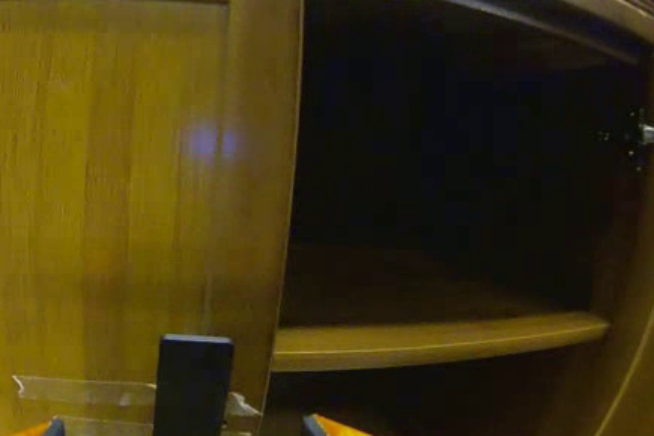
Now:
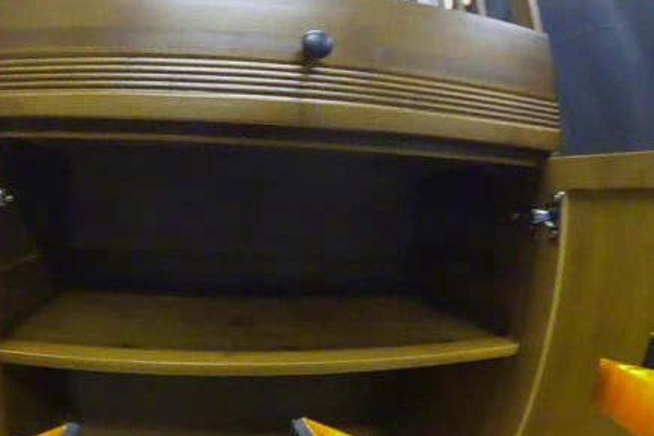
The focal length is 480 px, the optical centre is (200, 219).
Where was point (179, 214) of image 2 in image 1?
hidden
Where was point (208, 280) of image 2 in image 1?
hidden
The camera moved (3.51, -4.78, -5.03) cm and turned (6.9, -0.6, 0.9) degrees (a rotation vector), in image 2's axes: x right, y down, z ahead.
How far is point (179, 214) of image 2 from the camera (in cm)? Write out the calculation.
Match in image 1: hidden, so can't triangulate
Depth by eye ≈ 65.5 cm
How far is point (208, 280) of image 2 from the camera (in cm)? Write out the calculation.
Match in image 1: hidden, so can't triangulate
Depth by eye ≈ 66.8 cm
